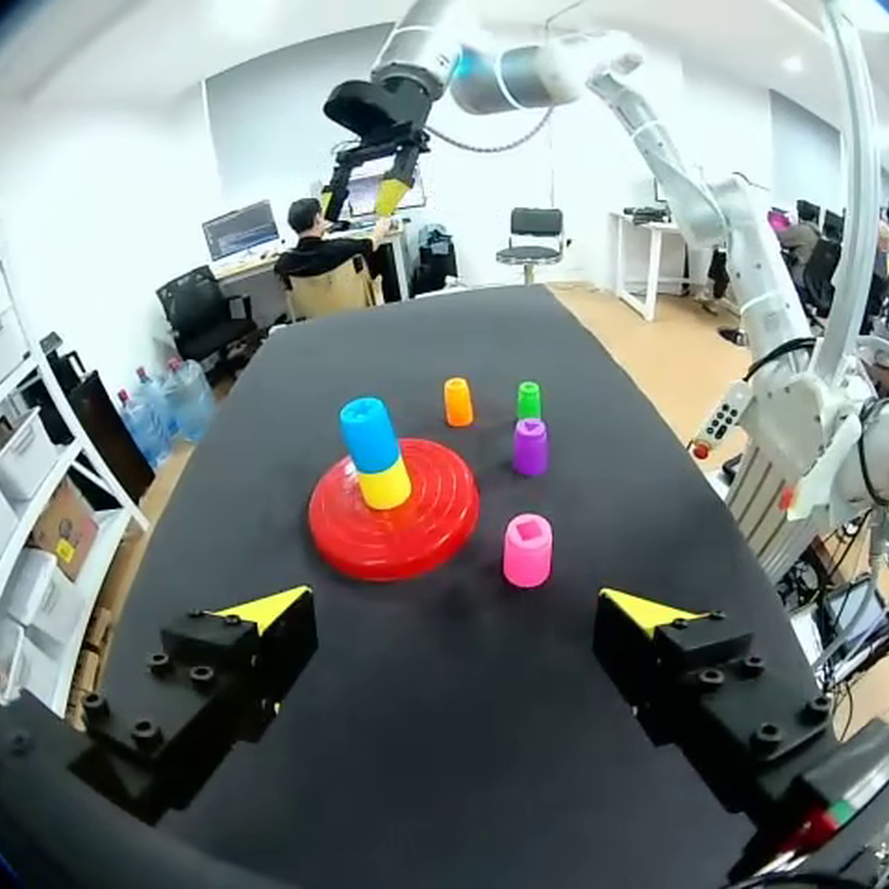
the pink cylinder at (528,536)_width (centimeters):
3.6
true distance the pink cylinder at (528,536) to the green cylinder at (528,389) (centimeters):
19.8
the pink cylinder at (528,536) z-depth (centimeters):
30.1
